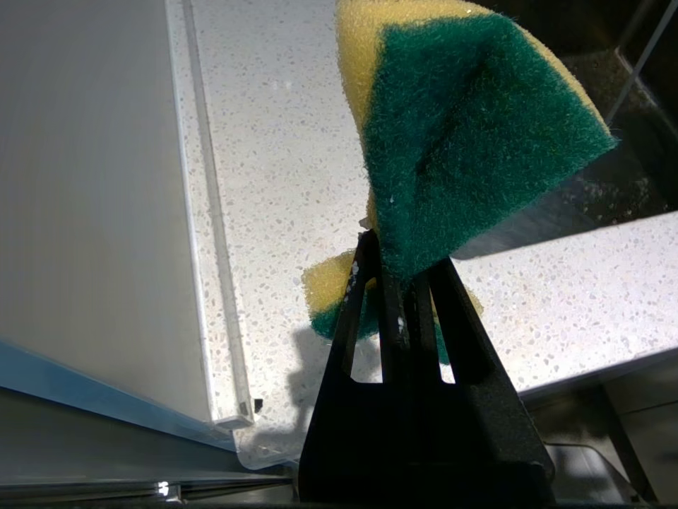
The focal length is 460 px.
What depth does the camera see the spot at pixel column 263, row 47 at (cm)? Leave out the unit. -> 43.7
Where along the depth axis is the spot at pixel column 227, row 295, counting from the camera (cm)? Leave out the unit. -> 32.0
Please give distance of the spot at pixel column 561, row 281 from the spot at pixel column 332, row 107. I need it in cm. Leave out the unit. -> 23.9
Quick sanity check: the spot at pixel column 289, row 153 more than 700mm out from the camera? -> No
